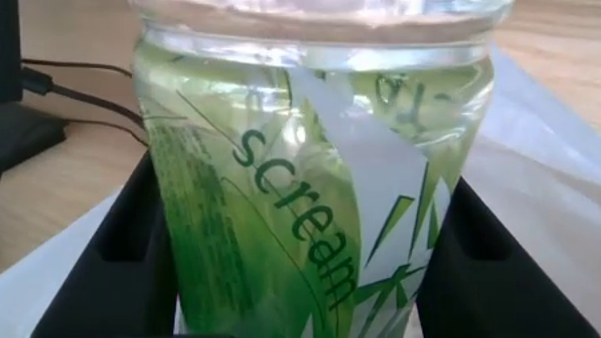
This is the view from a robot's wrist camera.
more distant: the point at (65, 36) or the point at (3, 51):
the point at (65, 36)
the point at (528, 61) depth value:
29 centimetres
the point at (35, 5) range from camera:
42 centimetres
closest to lens, the point at (13, 36) or the point at (84, 127):
the point at (13, 36)
measured depth of the point at (128, 163):
29 centimetres
